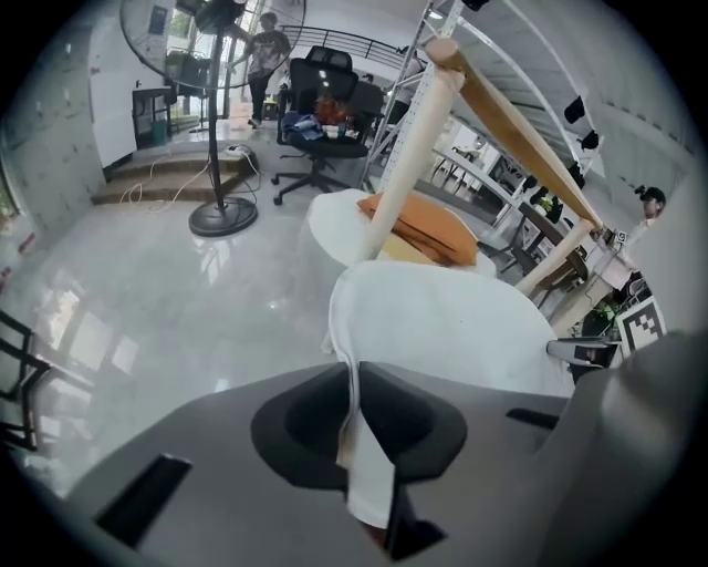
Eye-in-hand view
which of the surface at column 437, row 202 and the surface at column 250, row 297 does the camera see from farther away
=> the surface at column 437, row 202
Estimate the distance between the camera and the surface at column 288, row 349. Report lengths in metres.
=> 0.555 meters
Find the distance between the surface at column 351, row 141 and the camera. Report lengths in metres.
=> 0.980 meters
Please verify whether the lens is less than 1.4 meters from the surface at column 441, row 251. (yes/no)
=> yes
